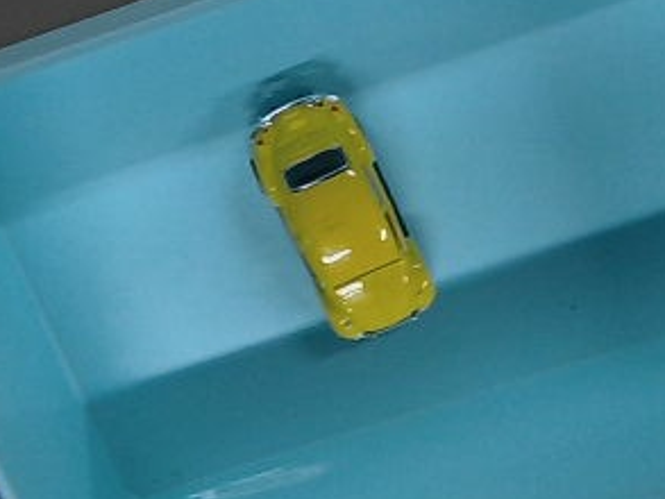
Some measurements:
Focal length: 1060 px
the spot at pixel column 470, row 189 distance from lens = 18.0 in
depth at the spot at pixel column 298, row 110 = 16.5 in
the spot at pixel column 636, row 466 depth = 16.7 in
